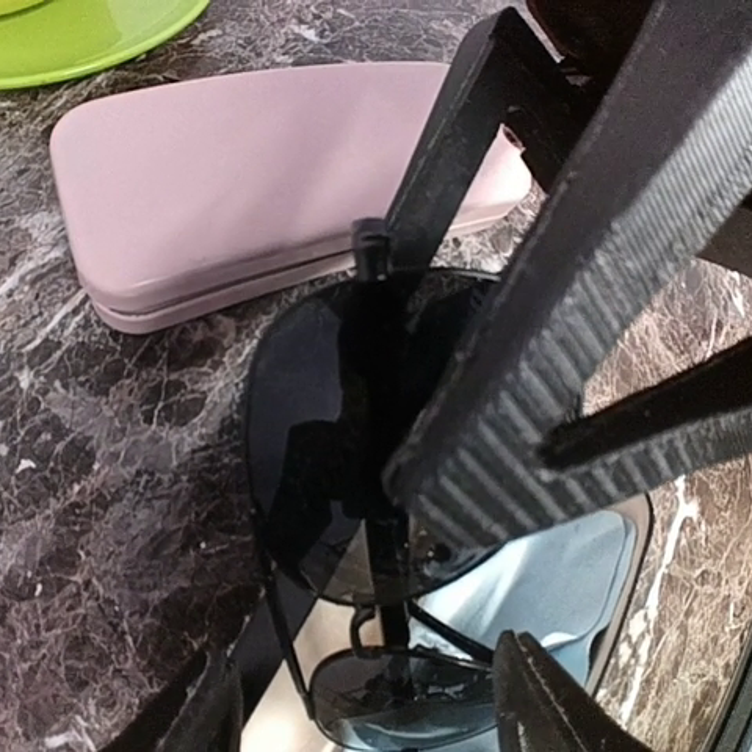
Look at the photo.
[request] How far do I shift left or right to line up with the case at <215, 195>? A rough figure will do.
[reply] 0.04 meters to the left.
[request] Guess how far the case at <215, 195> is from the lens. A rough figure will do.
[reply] 0.14 meters.
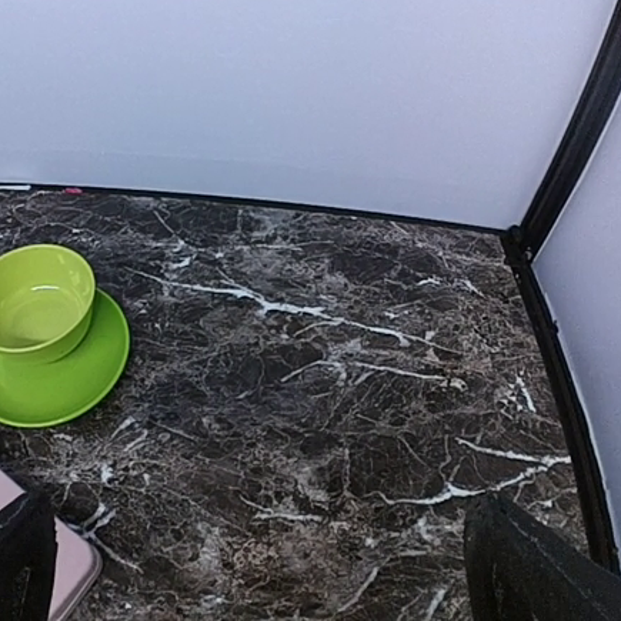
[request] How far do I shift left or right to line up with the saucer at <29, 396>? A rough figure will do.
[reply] 0.19 meters to the left.
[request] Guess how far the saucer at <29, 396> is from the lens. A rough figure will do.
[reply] 0.36 meters.
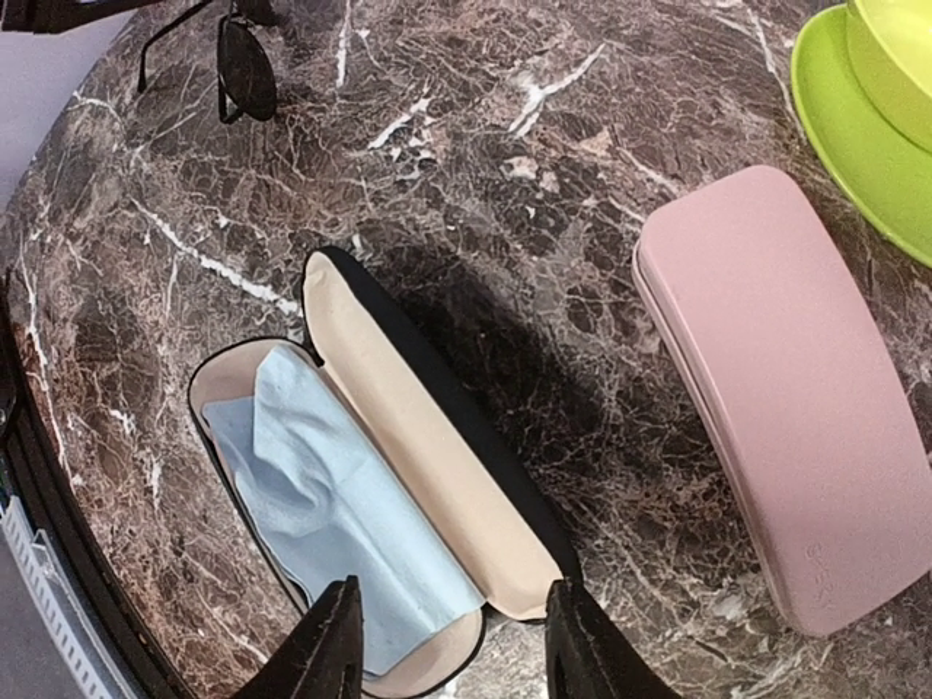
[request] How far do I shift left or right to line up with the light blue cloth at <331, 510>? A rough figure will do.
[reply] 0.05 meters to the left.
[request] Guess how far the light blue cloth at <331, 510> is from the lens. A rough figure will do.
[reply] 0.18 meters.
